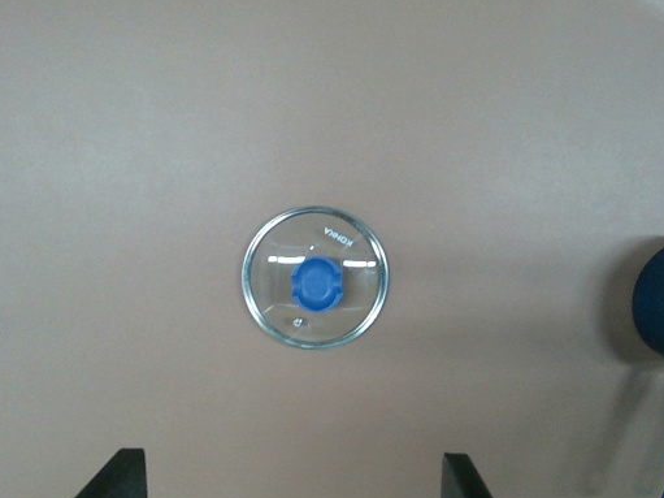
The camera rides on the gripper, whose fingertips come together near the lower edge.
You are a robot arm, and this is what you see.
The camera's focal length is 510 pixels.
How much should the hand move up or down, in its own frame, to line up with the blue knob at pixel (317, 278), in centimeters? Up 4.2 centimeters.
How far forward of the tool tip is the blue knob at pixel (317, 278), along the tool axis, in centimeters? 38.9 centimeters.
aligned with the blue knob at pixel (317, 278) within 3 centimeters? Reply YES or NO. NO.
